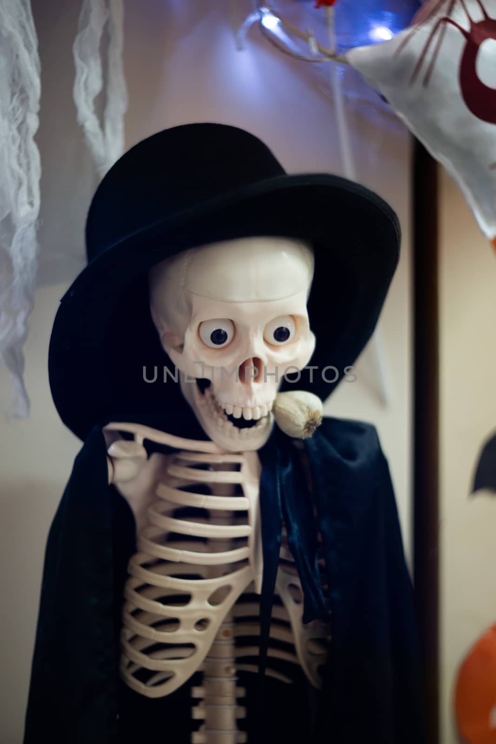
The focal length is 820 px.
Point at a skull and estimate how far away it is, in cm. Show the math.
Location: (234, 329)
Edge pixels: (230, 448), (239, 239)
Size in pixels = sqrt((239 - 230)**2 + (448 - 239)**2) = 209 px
Physical size ~ 18.3 cm
Distance from the camera = focal length * physical size / size in pixels = 820 * 18.3 / 209 = 71.8 cm
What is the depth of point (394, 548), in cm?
81.3
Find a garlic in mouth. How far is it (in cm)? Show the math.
Location: (297, 413)
Edge pixels: (277, 394), (315, 428)
Size in pixels = sqrt((315 - 277)**2 + (428 - 394)**2) = 51 px
Physical size ~ 4.6 cm
Distance from the camera = focal length * physical size / size in pixels = 820 * 4.6 / 51 = 74.0 cm
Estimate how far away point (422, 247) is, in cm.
93.0
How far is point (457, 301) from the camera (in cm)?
90.7
